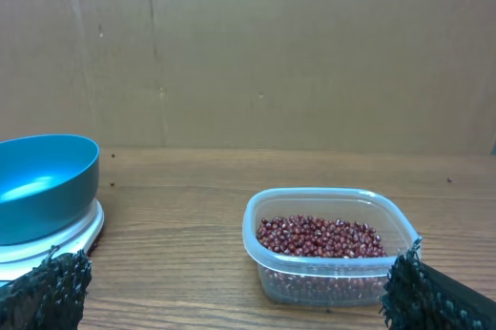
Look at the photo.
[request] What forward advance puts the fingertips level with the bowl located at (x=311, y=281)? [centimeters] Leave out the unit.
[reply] 12.2
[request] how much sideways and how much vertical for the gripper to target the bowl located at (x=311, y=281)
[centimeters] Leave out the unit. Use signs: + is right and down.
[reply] [5.8, 13.3]
